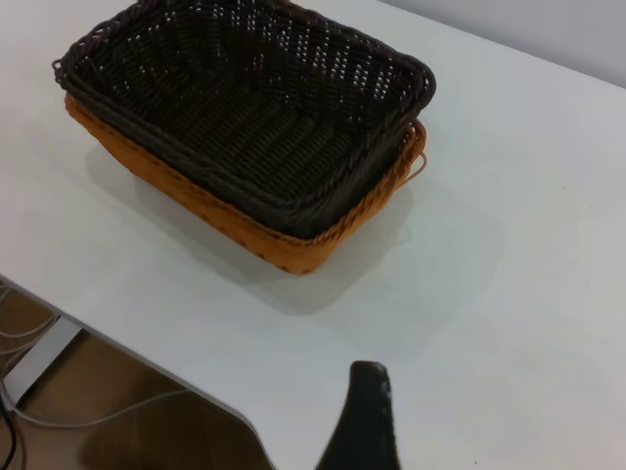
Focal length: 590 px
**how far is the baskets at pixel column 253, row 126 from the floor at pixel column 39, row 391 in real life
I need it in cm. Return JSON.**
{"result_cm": 104.8}

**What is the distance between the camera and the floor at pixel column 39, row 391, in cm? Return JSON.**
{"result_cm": 138.9}

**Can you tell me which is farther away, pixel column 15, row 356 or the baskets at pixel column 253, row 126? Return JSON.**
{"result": "pixel column 15, row 356"}

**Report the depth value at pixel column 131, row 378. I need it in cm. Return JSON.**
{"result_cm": 140.2}

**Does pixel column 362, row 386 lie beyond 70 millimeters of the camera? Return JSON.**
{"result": true}

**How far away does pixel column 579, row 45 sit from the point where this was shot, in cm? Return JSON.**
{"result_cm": 73.3}

